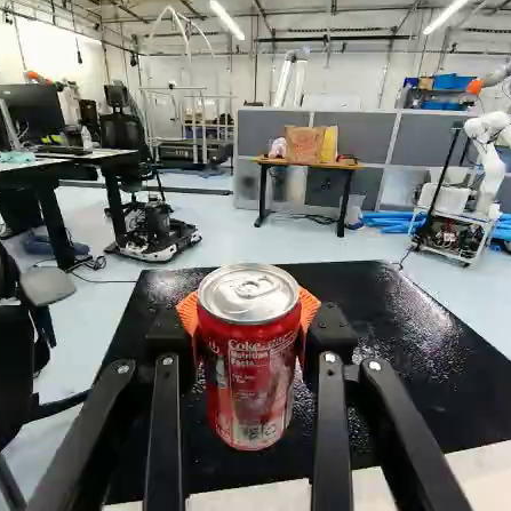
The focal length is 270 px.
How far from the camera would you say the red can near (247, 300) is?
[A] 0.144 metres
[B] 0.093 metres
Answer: [A]
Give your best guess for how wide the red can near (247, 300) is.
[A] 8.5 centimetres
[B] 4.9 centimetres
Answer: [B]
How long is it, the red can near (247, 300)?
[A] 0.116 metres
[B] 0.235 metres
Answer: [A]
